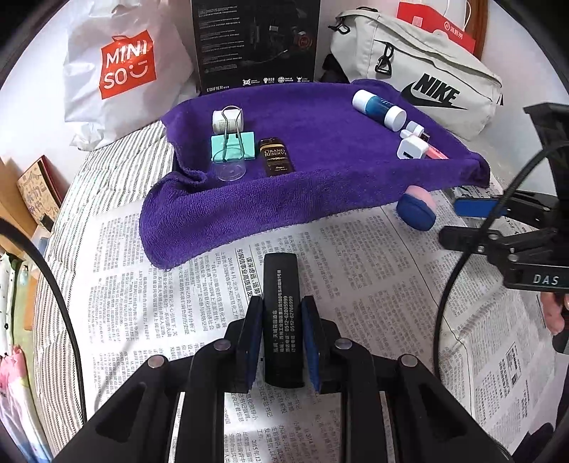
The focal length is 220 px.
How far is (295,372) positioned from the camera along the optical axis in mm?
97

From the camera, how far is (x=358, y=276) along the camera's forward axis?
0.136 meters

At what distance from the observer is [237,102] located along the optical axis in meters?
0.235

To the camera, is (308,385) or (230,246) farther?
(230,246)

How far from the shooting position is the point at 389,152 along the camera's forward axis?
20.8 centimetres

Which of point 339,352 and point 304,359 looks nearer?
point 339,352

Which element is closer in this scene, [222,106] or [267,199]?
[267,199]

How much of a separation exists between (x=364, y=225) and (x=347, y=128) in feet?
0.491

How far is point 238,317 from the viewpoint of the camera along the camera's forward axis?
0.401ft

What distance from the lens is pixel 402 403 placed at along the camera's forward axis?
0.049m

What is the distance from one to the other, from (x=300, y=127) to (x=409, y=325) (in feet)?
0.745

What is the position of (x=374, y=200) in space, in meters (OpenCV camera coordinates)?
(0.075, -0.038, 0.161)

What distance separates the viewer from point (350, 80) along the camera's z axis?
0.326 metres

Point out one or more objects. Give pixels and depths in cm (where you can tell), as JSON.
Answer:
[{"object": "teal binder clip", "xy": [233, 142], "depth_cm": 18.3}, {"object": "purple towel", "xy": [313, 118], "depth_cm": 24.2}, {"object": "dark Grand Reserve bar", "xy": [276, 160], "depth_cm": 17.4}, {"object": "Miniso bag", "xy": [125, 64]}, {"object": "black headset box", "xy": [256, 43]}, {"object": "clear cap", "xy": [231, 171]}]

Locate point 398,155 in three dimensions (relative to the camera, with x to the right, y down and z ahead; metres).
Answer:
(0.130, -0.102, 0.201)

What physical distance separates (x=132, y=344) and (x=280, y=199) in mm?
137

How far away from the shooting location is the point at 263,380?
0.101 m

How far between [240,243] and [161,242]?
54 mm
